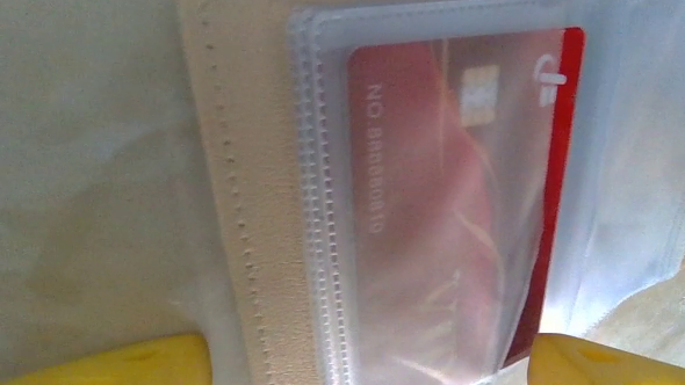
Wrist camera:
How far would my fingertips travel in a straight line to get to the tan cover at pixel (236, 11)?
~2.7 inches
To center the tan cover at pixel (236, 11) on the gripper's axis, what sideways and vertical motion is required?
0.8 inches left, 2.6 inches up
